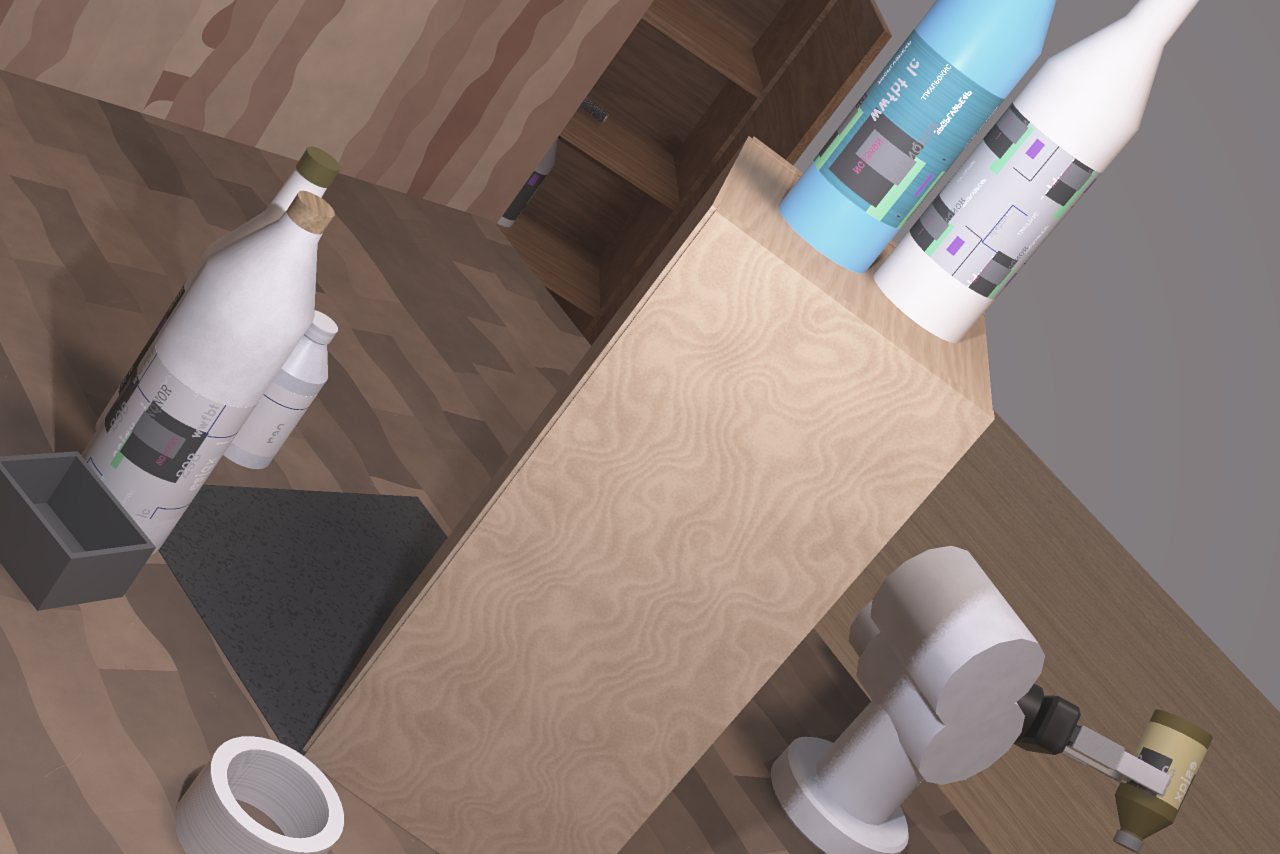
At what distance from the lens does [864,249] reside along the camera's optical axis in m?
1.240

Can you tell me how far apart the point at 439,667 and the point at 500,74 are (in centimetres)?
119.4

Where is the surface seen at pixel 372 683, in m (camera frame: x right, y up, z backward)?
(-0.190, -0.182, -1.303)

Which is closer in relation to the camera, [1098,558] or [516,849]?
[516,849]

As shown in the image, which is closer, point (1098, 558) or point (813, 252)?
point (813, 252)

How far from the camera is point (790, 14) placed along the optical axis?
10.123 feet

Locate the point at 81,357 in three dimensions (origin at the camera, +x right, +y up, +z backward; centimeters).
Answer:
(-48.0, 6.0, -157.8)

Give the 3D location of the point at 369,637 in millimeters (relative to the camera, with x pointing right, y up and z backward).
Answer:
(-222, -173, -1508)

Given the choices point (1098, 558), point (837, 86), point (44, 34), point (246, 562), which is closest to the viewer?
point (246, 562)

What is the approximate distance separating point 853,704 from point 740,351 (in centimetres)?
88.9

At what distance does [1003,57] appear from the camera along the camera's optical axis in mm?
1179

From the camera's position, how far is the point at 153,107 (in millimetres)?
2063

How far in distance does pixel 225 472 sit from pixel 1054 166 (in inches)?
29.93

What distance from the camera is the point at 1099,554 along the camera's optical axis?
18.657 ft

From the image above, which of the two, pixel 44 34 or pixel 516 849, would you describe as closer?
pixel 516 849

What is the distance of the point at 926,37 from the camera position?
3.914 feet

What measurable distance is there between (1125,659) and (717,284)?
4136 mm

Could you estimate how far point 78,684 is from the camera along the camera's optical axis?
124.8 cm

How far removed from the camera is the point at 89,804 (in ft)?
3.825

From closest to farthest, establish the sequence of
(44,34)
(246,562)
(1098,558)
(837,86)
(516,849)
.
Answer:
(516,849), (246,562), (44,34), (837,86), (1098,558)

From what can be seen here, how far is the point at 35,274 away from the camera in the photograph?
1.640 metres

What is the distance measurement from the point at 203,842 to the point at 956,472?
4.438 meters

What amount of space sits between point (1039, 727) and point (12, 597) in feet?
3.594
